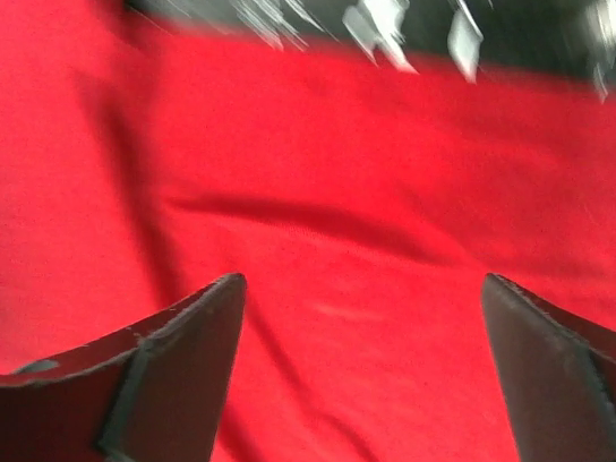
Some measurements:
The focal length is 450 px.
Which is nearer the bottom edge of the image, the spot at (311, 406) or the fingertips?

the spot at (311, 406)

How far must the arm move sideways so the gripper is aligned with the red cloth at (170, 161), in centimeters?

left 13.0 centimeters

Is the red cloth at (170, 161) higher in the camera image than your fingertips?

yes

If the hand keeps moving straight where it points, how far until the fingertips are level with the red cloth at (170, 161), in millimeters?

146 millimeters

